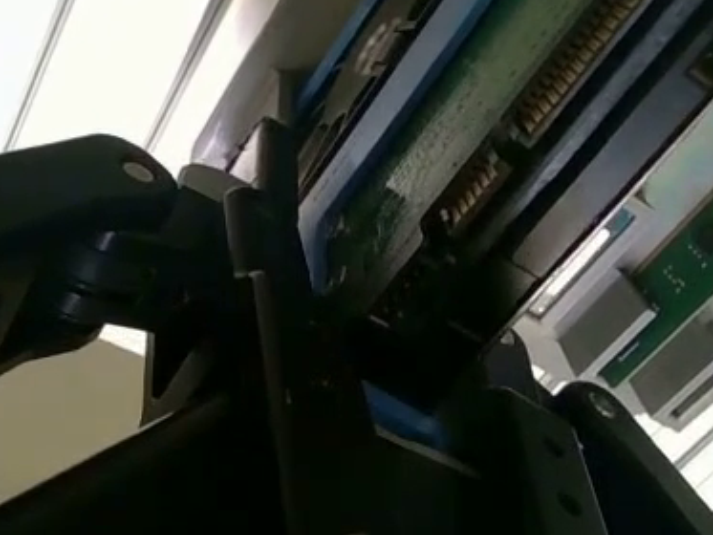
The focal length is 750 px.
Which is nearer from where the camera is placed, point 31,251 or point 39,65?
point 31,251

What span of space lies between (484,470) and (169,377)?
0.05 meters

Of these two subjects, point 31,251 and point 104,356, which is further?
point 104,356

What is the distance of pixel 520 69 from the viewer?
0.327ft

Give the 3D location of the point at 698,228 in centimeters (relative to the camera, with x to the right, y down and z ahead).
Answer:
(11.4, -1.3, 25.7)

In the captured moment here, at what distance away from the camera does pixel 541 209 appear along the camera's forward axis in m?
0.10

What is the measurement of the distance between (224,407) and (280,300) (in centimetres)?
1.6

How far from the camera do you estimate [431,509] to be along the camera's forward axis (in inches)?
3.39

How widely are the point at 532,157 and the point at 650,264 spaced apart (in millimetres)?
186

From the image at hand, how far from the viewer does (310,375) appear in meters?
0.08

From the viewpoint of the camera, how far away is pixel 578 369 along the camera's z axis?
0.27 metres

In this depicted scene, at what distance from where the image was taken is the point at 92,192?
0.308 ft

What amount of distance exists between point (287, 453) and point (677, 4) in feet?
0.23

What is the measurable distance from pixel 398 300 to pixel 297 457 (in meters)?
0.04

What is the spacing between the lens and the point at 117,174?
0.10m

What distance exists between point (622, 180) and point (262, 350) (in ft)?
0.16

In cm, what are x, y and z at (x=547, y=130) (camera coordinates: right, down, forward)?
(2.4, -1.7, 9.7)

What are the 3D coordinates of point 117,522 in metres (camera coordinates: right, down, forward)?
(-0.021, 0.022, 0.064)

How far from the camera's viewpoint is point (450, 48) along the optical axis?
0.383ft

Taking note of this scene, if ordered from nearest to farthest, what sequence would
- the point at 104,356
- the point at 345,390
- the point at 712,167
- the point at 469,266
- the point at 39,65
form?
the point at 345,390, the point at 469,266, the point at 39,65, the point at 712,167, the point at 104,356

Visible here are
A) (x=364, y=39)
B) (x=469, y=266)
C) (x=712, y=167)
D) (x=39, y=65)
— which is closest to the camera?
(x=469, y=266)

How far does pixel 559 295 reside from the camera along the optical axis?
0.26 metres

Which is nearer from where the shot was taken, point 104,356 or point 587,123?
point 587,123
